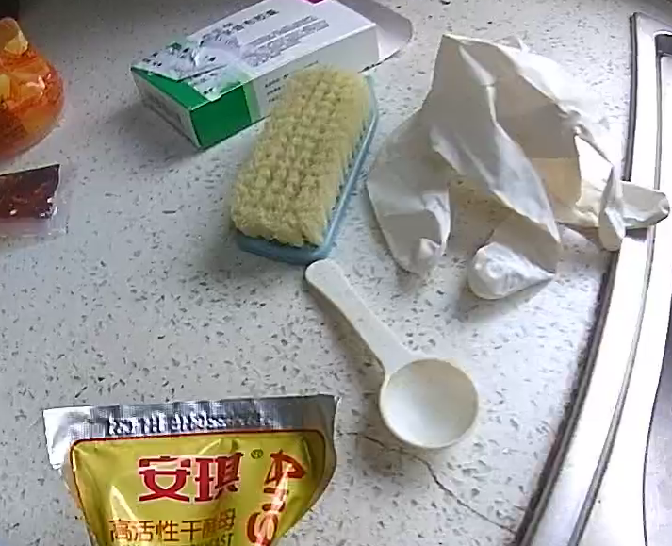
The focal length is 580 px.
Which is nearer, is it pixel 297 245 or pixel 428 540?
pixel 428 540

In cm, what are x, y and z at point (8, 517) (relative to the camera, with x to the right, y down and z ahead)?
(-11.7, 8.5, 17.0)

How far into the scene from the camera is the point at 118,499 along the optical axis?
0.347 feet

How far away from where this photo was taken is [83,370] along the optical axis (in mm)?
205

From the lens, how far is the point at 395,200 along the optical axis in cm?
23.2

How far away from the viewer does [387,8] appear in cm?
34.9

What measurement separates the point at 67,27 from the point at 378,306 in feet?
1.111

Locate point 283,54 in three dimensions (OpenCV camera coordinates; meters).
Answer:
(-0.020, -0.110, 0.275)

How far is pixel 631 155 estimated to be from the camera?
0.266m

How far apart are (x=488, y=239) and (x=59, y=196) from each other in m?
0.201

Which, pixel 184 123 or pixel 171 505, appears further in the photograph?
pixel 184 123

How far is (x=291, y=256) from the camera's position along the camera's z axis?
0.737 feet

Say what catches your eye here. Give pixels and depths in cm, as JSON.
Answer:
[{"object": "yellow yeast packet", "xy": [196, 502], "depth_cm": 10.8}]

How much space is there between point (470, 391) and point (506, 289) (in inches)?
1.77

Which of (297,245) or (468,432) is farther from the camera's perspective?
(297,245)

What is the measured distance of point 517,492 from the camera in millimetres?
173

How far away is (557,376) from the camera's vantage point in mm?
196

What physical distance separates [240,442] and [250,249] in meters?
0.119
